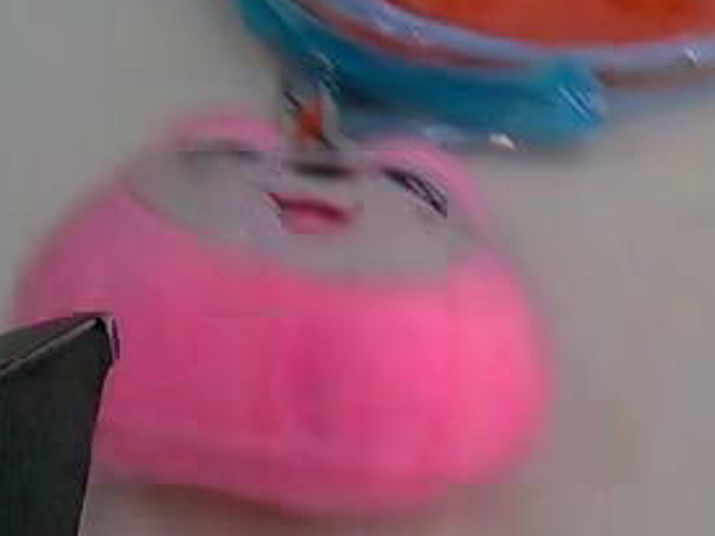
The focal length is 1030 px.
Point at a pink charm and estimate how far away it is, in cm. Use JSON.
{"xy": [334, 355], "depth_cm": 16.4}
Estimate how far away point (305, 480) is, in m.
0.167
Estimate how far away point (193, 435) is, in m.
0.165
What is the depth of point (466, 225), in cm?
18.2
